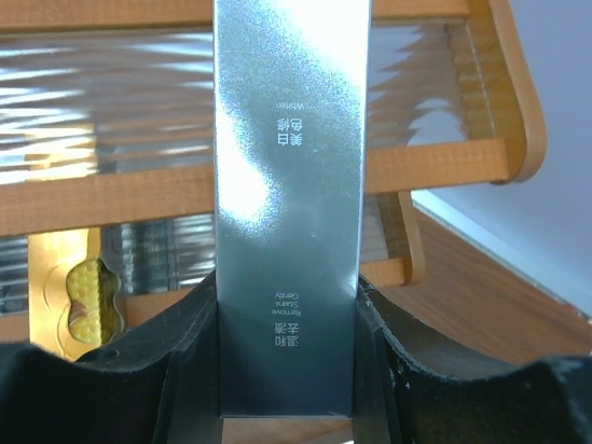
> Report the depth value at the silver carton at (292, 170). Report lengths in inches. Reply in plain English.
Its depth is about 4.1 in.
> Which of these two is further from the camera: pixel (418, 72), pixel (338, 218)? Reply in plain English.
Pixel (418, 72) lies farther out.
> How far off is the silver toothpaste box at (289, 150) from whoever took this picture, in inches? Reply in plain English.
Its depth is about 4.1 in.
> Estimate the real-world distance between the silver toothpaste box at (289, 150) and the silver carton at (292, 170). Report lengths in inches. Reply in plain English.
Around 0.2 in, point to point.
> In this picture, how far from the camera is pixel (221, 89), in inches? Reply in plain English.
It's 4.0 in away.
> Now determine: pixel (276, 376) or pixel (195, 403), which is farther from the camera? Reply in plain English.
Looks like pixel (276, 376).
